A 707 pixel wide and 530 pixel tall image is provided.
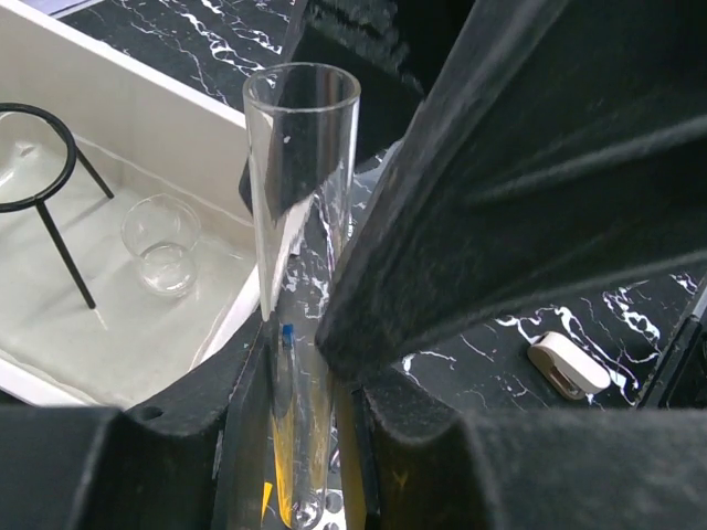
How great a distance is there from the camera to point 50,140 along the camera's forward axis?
15.87 inches

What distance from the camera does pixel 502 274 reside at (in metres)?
0.079

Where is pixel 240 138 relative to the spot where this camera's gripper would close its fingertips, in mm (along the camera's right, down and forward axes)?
(-61, -105, 170)

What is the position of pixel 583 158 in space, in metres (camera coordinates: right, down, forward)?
(0.032, -0.015, 0.070)

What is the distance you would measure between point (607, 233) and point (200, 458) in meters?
0.069

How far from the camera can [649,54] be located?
66 mm

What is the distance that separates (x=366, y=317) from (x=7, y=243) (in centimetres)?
41.4

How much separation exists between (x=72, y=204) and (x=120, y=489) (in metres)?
0.433

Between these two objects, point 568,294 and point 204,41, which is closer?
point 568,294

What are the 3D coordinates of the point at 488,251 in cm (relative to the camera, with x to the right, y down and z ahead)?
(2.1, -0.2, 7.6)

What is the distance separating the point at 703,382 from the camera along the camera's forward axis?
511 millimetres

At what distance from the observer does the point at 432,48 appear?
140 millimetres

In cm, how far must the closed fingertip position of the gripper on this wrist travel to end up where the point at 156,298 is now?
28.4

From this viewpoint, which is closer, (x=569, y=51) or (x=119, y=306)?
(x=569, y=51)

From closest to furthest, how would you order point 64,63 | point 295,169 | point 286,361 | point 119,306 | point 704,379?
point 295,169
point 286,361
point 64,63
point 119,306
point 704,379

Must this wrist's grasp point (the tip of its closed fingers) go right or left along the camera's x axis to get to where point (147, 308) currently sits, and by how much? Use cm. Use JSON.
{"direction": "left", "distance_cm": 15.5}

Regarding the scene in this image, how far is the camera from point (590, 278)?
0.079 meters

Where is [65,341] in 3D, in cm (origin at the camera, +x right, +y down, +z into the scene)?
(-22.5, 6.0, 35.2)

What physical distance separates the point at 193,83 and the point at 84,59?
198 millimetres

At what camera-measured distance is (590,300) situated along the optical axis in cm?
52.7

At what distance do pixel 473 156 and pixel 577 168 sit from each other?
0.016 m

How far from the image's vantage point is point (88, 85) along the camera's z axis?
330 millimetres

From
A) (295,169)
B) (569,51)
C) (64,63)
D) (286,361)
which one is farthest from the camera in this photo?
(64,63)

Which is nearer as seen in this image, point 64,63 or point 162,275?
point 64,63

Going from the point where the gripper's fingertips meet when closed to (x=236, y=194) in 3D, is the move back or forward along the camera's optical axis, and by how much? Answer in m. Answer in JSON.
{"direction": "forward", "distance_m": 0.221}

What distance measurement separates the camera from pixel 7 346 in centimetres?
33.8

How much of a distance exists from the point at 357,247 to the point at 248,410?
40 mm
